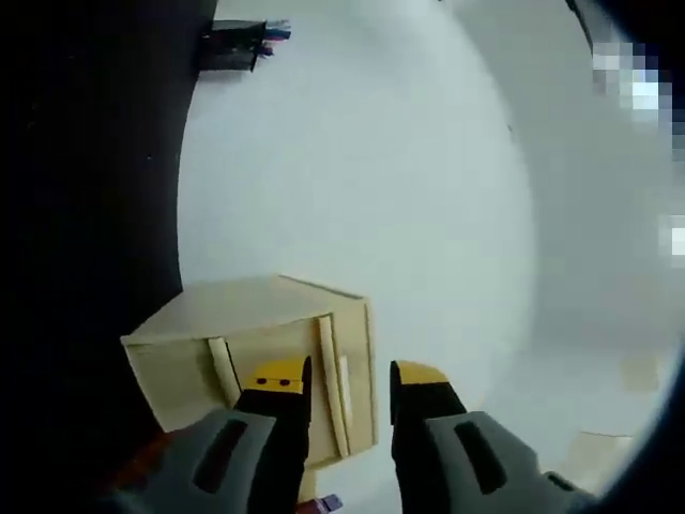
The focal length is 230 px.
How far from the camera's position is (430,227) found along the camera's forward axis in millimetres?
488

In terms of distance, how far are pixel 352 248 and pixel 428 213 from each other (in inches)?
8.80

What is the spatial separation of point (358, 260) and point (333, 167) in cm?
16.5

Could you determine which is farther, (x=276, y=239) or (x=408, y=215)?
(x=408, y=215)

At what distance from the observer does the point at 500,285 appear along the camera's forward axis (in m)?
0.727

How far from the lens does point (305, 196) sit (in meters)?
0.340

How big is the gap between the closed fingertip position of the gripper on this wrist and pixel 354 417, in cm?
5.9

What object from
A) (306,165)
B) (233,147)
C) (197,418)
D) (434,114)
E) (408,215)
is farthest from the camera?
(434,114)

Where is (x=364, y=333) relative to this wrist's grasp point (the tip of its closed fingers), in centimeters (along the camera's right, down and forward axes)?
(1.4, -0.5, 0.7)

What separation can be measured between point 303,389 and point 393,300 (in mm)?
364

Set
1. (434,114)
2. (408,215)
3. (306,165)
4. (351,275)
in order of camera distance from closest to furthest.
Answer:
1. (306,165)
2. (351,275)
3. (408,215)
4. (434,114)

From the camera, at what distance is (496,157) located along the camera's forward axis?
2.525 ft

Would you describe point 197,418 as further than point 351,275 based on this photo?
No

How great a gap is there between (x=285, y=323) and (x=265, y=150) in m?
0.296

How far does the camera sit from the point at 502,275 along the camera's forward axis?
73.9 centimetres

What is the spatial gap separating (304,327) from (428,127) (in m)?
0.602

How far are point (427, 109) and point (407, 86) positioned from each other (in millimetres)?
90

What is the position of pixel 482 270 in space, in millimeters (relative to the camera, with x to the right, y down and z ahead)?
(437, 41, 632)

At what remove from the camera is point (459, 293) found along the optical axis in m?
0.555

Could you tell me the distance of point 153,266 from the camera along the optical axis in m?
0.139

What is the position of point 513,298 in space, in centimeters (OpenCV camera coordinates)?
(77.7, 18.9, 83.0)

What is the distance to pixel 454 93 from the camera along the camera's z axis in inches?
24.57

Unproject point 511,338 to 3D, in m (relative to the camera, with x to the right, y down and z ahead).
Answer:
(0.828, 0.408, 0.858)

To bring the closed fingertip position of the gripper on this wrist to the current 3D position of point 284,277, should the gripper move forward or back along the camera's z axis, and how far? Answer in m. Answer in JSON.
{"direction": "forward", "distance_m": 0.159}

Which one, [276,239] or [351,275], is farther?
[351,275]

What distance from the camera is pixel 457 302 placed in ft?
1.807

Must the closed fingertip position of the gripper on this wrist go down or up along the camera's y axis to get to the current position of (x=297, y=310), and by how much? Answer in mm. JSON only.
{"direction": "up", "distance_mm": 20}
